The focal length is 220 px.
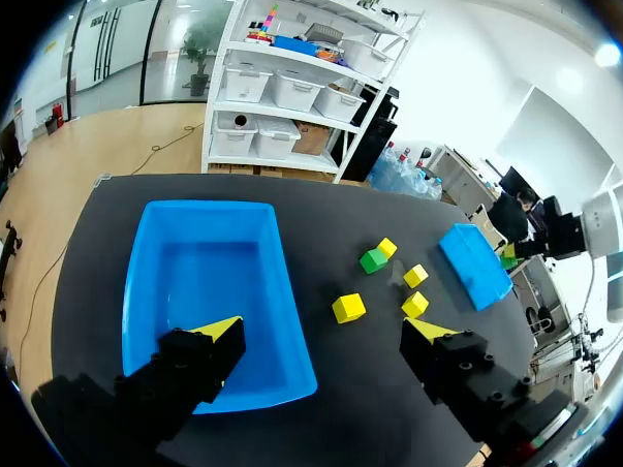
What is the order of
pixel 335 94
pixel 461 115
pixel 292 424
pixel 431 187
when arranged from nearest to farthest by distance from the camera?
1. pixel 292 424
2. pixel 335 94
3. pixel 431 187
4. pixel 461 115

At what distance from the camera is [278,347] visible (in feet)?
0.731

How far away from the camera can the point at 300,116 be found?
1.284 metres

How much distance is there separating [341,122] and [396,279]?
1366 mm

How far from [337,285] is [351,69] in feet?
4.773

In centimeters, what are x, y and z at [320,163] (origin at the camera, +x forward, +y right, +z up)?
(171.9, 7.2, 57.1)

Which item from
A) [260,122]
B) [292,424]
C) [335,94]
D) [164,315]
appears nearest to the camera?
[292,424]

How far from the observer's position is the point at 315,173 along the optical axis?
186.0 cm

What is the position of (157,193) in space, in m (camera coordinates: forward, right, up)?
(0.303, -0.266, 0.071)

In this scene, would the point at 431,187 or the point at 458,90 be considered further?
the point at 458,90

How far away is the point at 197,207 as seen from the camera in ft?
0.787

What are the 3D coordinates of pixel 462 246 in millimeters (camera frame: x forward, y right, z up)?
(439, 367, -28)

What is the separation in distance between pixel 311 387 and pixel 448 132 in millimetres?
3290

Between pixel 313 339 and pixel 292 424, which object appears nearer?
pixel 292 424

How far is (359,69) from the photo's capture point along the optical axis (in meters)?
1.113

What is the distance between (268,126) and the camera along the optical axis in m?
1.369

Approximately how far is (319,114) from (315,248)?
1.348 meters

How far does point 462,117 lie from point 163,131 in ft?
11.832

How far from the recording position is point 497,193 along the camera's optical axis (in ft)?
5.920

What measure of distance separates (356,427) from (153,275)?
312 millimetres

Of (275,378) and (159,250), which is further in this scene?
(159,250)

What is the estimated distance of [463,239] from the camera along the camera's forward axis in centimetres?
43.6

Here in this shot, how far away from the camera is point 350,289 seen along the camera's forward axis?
1.052 feet
